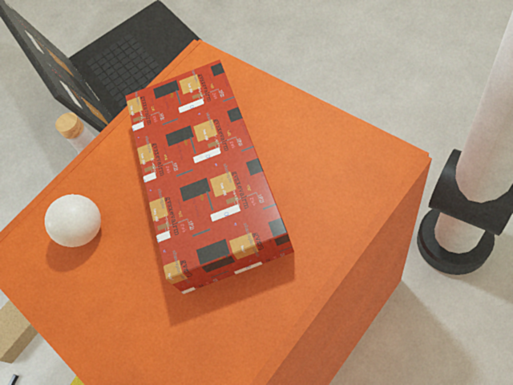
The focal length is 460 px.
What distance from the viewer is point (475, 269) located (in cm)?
62.6

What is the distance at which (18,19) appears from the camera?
2.654ft

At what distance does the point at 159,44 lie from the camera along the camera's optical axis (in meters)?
0.953

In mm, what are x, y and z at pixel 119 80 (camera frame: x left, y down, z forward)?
(274, -224, 925)

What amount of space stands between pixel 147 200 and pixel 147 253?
49 millimetres

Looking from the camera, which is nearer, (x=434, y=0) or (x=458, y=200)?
(x=458, y=200)

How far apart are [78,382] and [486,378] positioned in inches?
21.09

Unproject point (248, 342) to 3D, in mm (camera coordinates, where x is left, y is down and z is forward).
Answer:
(6, 106, 326)

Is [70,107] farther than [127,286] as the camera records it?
Yes

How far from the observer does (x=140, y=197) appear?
0.402 metres

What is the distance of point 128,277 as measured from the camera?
1.209 ft

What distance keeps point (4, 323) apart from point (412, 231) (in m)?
0.610

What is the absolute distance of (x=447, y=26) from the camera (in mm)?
841

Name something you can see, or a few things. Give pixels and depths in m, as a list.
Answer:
- box (203, 180): 0.352 m

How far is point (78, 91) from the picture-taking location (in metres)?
0.776

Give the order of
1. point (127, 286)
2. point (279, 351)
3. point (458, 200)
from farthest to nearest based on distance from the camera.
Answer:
point (458, 200) > point (127, 286) > point (279, 351)

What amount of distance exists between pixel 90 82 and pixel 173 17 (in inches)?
8.81

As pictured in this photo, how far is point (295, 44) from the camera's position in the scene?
2.936 feet
